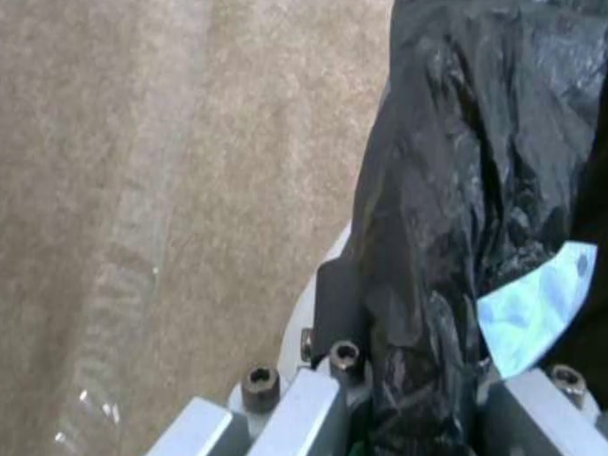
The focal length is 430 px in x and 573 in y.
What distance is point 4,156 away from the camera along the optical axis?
1.333 feet

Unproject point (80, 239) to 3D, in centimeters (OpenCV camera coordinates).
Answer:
(-19.9, 0.8, 40.7)

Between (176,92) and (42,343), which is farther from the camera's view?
(176,92)

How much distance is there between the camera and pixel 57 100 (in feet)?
1.445

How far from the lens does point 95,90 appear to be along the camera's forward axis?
459mm

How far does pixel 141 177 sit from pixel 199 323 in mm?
125

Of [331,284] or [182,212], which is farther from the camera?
[182,212]

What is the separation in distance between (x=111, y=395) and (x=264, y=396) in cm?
32.9

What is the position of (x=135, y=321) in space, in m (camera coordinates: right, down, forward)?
(-0.150, 0.064, 0.401)

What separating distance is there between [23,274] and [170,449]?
0.370m

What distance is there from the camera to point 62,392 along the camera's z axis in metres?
0.363

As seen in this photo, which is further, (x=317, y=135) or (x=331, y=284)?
(x=317, y=135)

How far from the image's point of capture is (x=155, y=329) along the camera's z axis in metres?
0.405

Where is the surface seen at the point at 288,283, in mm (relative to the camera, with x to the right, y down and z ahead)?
(-16, 46, 472)

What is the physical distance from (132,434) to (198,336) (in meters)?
0.083

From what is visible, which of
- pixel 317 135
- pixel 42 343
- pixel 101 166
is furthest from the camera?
pixel 317 135

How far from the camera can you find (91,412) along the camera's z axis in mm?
366

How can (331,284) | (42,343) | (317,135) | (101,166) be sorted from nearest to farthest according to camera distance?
(331,284) < (42,343) < (101,166) < (317,135)

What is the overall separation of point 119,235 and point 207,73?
0.182 m

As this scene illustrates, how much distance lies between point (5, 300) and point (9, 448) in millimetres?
88

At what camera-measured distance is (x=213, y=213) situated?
46.5 centimetres

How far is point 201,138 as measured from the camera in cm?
48.8

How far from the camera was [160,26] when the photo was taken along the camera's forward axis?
0.514 m
